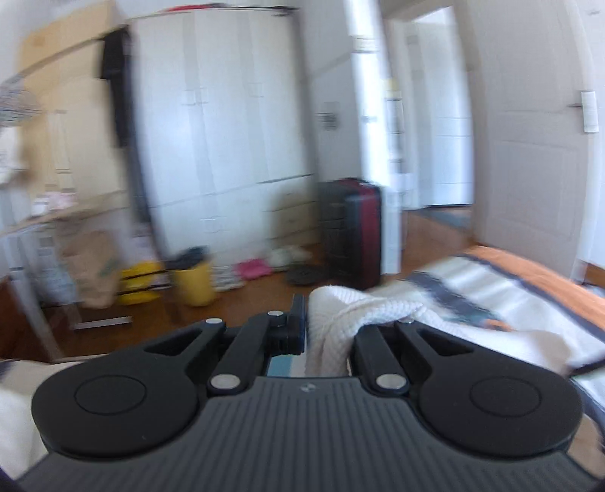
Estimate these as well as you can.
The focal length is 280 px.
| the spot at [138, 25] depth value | 1.09 m. |
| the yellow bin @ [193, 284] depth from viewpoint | 1.36 m. |
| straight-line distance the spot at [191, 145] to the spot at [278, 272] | 0.94 m. |
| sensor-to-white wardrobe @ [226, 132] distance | 1.59 m. |
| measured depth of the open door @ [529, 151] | 1.33 m. |
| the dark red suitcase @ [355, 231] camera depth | 1.21 m. |
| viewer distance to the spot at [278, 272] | 1.76 m. |
